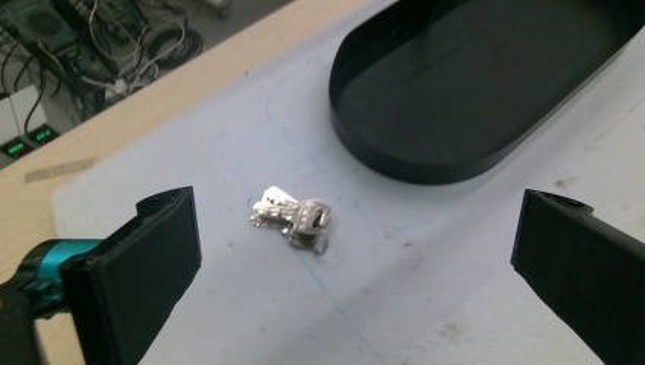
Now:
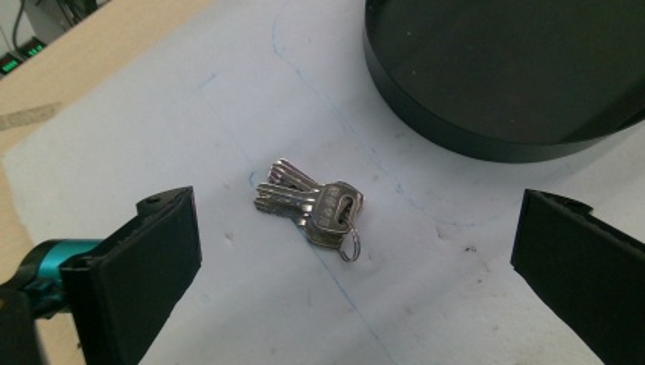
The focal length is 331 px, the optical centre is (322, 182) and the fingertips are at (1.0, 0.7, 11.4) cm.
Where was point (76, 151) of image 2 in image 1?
[113, 187]
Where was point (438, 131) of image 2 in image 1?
[384, 165]
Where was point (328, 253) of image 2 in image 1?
[305, 252]
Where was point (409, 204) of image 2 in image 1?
[364, 216]
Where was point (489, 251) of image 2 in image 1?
[421, 245]
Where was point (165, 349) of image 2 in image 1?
[174, 333]
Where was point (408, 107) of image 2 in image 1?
[362, 150]
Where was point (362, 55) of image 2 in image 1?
[329, 119]
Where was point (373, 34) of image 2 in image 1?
[336, 105]
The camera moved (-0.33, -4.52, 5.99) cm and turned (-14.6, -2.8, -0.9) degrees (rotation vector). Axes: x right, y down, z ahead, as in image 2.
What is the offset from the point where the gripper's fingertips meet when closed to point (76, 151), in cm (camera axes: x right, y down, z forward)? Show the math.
In image 1: (113, 187)
Lens distortion: small
With the camera's turn undone = (113, 187) rotated by (14.6, 2.8, 0.9) degrees = (130, 99)
Parallax in x = 130 − 76 = 54 px
Pixels from centre = 130 − 322 = -192 px
Depth = (focal length × move right − pixels from centre × move ahead) / parallax = (331 × (-0.33) − (-192) × 5.99) / 54 = (-109.23 − (-1150.08)) / 54 = 1040.85 / 54 = 19.3 cm
Right of the camera ≈ -14.5 cm
Down from the camera ≈ -1.8 cm
Offset = (right, down, depth) − fingertips = (-14.5, -1.8, 19.3) − (1.0, 0.7, 11.4) = (-15.5, -2.5, 7.9) cm
Would the fingertips close on that exact spot? no
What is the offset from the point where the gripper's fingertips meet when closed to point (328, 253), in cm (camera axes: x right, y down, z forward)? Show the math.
In image 1: (305, 252)
Lens distortion: small
With the camera's turn undone = (305, 252) rotated by (14.6, 2.8, 0.9) degrees = (321, 166)
Parallax in y = 166 − 253 = -87 px
Pixels from centre = 166 − 182 = -16 px
Depth = (focal length × move down − pixels from centre × move ahead) / parallax = (331 × (-4.52) − (-16) × 5.99) / (-87) = (-1496.12 − (-95.84)) / (-87) = -1400.28 / (-87) = 16.1 cm
Right of the camera = (x − centre x) × depth / focal length = (328 − 322) × 16.1 / 331 = 0.3 cm
Down from the camera = (y − centre y) × depth / focal length = (253 − 182) × 16.1 / 331 = 3.5 cm
Offset = (right, down, depth) − fingertips = (0.3, 3.5, 16.1) − (1.0, 0.7, 11.4) = (-0.7, 2.8, 4.7) cm
Would the fingertips close on that exact spot? no
